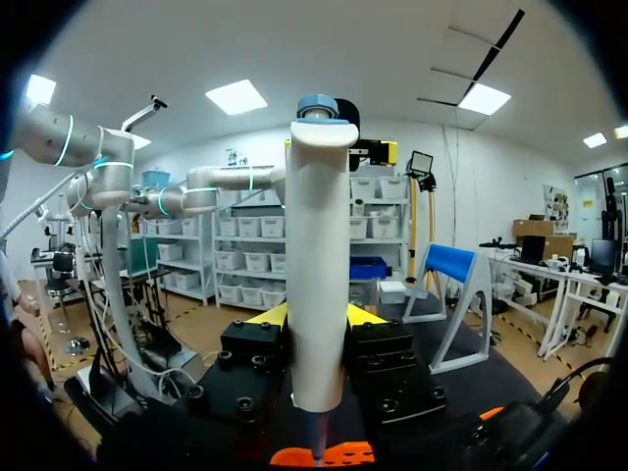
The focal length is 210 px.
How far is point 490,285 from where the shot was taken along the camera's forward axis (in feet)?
0.997

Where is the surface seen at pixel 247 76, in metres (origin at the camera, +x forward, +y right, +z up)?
(1.667, -0.754, 1.644)

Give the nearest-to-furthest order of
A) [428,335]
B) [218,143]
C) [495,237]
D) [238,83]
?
[428,335] < [238,83] < [495,237] < [218,143]

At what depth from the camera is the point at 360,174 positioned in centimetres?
264.9

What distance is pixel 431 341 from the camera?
455mm

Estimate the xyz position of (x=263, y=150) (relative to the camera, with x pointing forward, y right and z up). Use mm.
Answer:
(2887, -827, 1195)

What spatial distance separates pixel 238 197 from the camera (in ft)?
7.868

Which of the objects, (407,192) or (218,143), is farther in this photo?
(218,143)

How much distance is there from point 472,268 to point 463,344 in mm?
265

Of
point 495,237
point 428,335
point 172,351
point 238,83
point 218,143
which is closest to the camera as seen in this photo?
point 428,335

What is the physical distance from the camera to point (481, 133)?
7.577 ft

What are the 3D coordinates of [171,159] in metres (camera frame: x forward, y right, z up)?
(3.250, -2.987, 1.432)

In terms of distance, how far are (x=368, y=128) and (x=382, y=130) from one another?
200 millimetres

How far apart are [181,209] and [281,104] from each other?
2.247 metres

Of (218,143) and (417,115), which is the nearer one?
(417,115)

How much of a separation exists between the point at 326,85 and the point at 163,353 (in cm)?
279.0

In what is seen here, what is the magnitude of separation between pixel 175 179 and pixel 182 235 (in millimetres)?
1517

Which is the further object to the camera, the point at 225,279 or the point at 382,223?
the point at 225,279

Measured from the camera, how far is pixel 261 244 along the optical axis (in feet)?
9.174

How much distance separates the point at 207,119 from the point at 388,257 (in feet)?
10.696

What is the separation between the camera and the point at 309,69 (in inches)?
64.30

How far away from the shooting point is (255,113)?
8.127ft

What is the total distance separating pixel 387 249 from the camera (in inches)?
102.57
